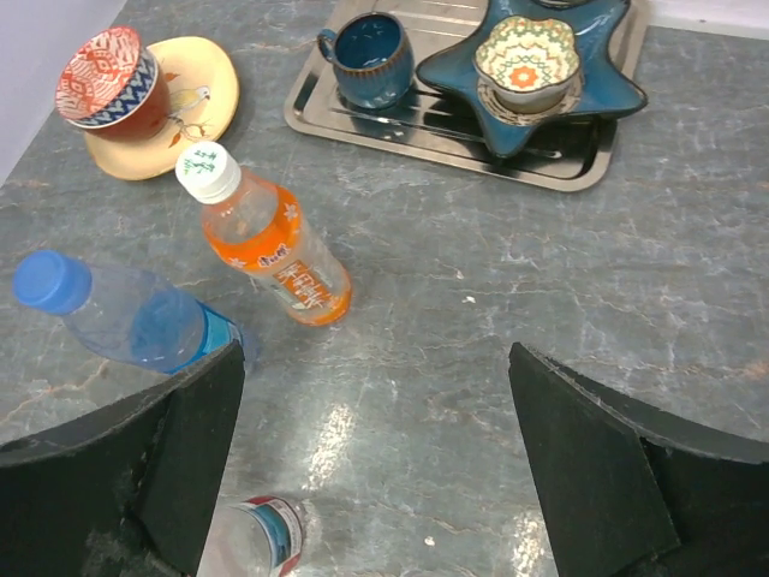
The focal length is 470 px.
Aligning the TCP with the orange bottle at (257, 228) requires a shift to the left.
The lateral offset of the blue cap at (52, 281) from the gripper fingertips is 6.7 inches to the left.
The gripper's remaining advance to be level with the white cap at (209, 173) is 5.0 inches.
Horizontally, the white cap at (209, 173) is offset from the gripper to the left.
The approach-axis offset between the TCP and the dark blue cup at (369, 54) is 17.1 inches.
The approach-axis offset between the TCP and the blue cap at (52, 281) is 3.2 inches.
